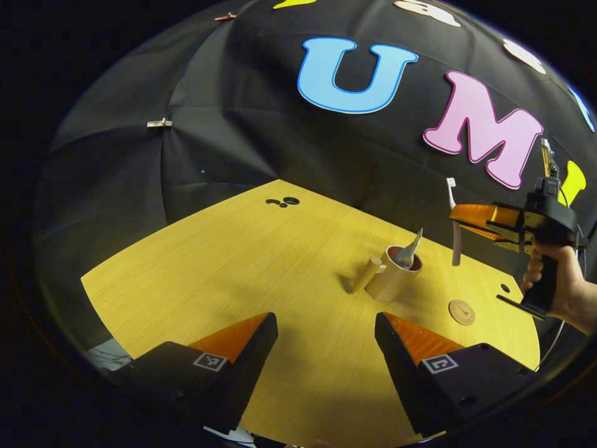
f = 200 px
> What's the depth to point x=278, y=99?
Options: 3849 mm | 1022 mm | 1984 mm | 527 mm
527 mm
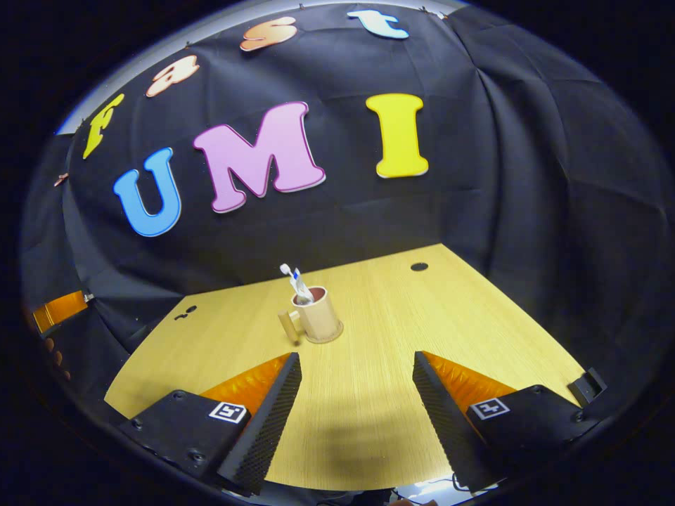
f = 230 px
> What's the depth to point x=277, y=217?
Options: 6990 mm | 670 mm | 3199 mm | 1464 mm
670 mm
